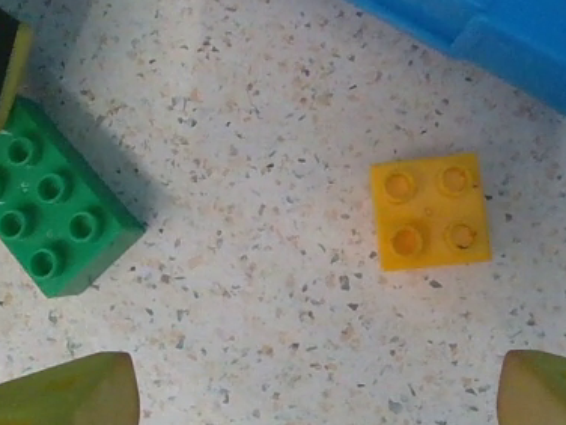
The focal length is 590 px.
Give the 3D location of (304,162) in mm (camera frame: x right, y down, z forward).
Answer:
(7, -17, 194)

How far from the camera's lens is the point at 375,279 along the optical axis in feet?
0.62

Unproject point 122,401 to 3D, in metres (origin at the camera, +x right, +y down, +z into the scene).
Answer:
(-0.024, 0.028, 0.091)

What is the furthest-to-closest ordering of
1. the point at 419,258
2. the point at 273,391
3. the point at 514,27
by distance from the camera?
the point at 273,391
the point at 419,258
the point at 514,27

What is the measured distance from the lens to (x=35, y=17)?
21.3 centimetres

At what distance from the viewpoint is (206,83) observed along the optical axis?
0.20 meters

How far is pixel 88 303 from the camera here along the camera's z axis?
0.20 meters

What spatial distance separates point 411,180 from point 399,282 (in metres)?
0.04

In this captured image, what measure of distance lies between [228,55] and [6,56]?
7.0 centimetres

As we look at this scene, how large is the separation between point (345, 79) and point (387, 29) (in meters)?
0.02

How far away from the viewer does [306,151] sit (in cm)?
19.4

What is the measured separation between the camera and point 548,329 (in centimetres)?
17.9

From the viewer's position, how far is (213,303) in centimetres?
19.5

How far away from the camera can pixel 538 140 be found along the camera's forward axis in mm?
183

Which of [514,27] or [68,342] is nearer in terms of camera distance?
[514,27]

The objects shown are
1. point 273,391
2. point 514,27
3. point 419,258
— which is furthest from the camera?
point 273,391

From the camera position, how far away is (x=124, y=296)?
20.0cm

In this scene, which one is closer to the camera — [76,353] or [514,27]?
[514,27]

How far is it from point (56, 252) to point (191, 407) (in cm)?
6.5

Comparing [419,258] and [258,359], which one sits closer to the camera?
[419,258]

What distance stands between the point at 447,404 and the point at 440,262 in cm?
4.7

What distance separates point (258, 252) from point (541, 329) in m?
0.09

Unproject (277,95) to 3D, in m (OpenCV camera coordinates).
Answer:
(-0.002, -0.040, 0.197)
